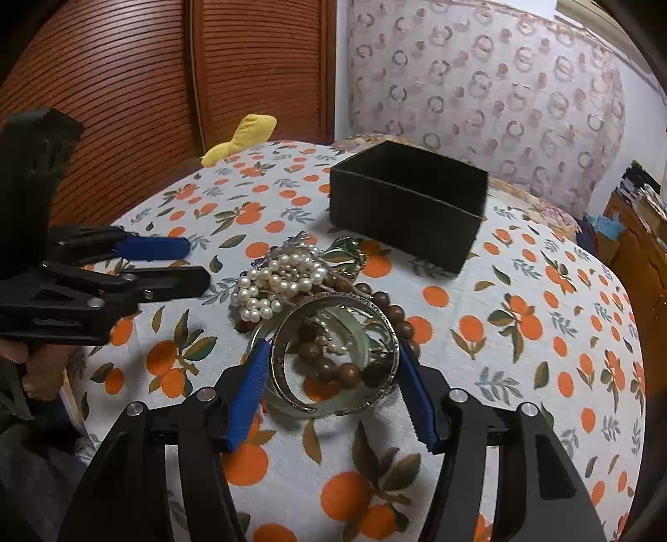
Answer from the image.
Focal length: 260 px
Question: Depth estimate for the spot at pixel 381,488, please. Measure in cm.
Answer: 9.4cm

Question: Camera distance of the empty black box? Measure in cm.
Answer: 18.6cm

